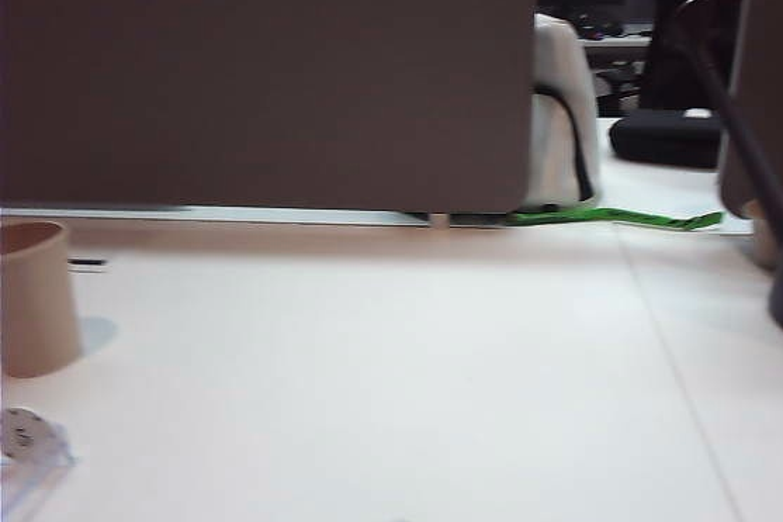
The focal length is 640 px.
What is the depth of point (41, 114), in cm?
69.8
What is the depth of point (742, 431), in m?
0.385
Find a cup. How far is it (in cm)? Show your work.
Location: (38, 336)
Endpoints: (29, 222), (43, 372)
Size in the image = √((43 − 29)² + (372 − 222)²) = 151 px
Physical size ≈ 10.9 cm
Distance from the camera = focal length × physical size ÷ size in the image = 640 × 10.9 ÷ 151 = 46.2 cm
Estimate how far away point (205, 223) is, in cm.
73.8
